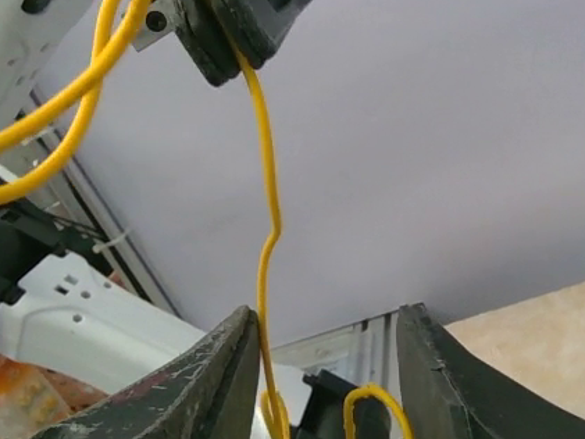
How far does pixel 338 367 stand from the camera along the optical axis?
67.4cm

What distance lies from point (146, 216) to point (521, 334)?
433mm

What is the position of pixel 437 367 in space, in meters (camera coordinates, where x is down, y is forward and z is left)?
(0.025, 0.099, -0.024)

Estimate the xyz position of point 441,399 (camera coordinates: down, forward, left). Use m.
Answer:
(0.027, 0.087, -0.022)

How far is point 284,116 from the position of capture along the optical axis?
627 mm

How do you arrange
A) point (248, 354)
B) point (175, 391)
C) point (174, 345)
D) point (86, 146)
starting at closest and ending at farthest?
point (175, 391) < point (248, 354) < point (174, 345) < point (86, 146)

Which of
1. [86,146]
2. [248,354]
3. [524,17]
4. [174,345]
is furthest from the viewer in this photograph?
[86,146]

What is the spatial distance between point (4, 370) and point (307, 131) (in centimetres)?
44.6

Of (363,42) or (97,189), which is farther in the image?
(97,189)

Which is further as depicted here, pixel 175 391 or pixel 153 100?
pixel 153 100

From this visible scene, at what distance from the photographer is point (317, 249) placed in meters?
0.69

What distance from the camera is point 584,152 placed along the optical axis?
585 millimetres

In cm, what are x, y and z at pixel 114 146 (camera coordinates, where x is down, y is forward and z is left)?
(-7.9, 67.6, 19.2)

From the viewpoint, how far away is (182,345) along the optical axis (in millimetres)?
392

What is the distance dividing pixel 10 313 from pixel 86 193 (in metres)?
0.34

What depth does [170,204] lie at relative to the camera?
27.51 inches

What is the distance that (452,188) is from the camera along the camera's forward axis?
62.9 cm

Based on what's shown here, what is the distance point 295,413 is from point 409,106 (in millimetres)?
341

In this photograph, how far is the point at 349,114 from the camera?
0.61 m

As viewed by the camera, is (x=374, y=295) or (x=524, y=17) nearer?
(x=524, y=17)

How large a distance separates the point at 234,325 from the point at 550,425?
7.0 centimetres

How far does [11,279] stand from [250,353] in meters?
0.31

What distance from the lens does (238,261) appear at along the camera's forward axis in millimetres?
719
